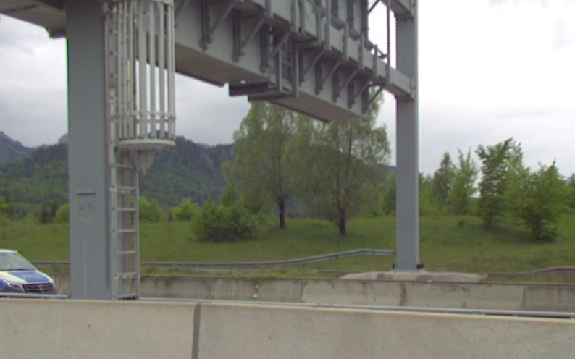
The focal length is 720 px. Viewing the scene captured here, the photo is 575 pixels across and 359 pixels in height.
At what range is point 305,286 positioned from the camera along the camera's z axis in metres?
23.5

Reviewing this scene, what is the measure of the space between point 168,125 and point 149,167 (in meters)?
0.74

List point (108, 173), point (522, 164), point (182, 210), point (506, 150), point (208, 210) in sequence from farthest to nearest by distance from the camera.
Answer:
1. point (182, 210)
2. point (522, 164)
3. point (208, 210)
4. point (506, 150)
5. point (108, 173)

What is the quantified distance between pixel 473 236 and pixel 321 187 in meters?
11.4

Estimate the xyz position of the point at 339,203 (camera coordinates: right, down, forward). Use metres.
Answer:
(3.53, 1.58, 49.40)

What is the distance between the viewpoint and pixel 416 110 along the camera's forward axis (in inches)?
916

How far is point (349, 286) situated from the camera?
22906 mm

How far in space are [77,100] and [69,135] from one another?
18.5 inches

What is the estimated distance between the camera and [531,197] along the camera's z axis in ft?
162

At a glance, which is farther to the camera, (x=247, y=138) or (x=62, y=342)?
(x=247, y=138)

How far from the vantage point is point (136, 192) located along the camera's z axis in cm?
970

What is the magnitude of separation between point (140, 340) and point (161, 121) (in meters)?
4.94

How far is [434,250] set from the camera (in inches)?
1891

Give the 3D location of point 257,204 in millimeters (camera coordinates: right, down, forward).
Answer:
(-2529, 2019, 60359)

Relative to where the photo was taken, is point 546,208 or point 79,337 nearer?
point 79,337

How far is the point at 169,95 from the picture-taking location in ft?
31.2

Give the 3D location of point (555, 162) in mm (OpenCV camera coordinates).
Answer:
(18035, -1071, 49407)

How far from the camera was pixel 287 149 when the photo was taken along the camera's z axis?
175 ft

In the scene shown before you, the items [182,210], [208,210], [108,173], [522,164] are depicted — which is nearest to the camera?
[108,173]

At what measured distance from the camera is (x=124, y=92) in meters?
9.30

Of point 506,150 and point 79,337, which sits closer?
point 79,337

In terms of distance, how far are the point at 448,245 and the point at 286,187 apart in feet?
43.3

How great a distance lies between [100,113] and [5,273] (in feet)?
41.5
